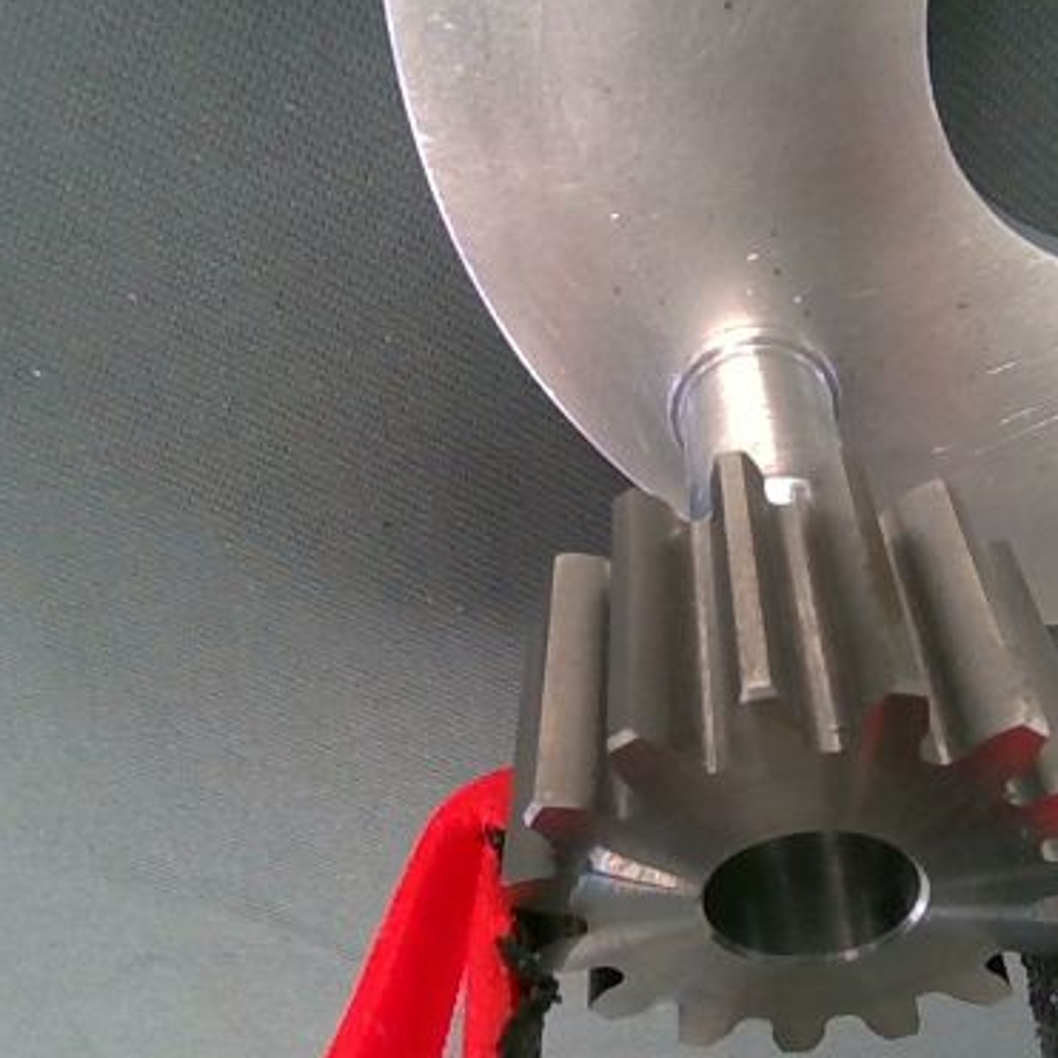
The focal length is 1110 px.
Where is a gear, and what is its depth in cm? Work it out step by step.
Pixel: (811, 788)
Edge pixels: (505, 867), (1054, 650)
Size in the image = √((1054 - 505)² + (867 - 650)²) = 590 px
Real size ≈ 3.9 cm
Distance from the camera = focal length · real size / size in the image = 1110 · 3.9 / 590 = 7.3 cm
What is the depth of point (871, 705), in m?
0.066
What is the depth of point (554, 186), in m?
0.096
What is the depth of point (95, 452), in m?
0.117
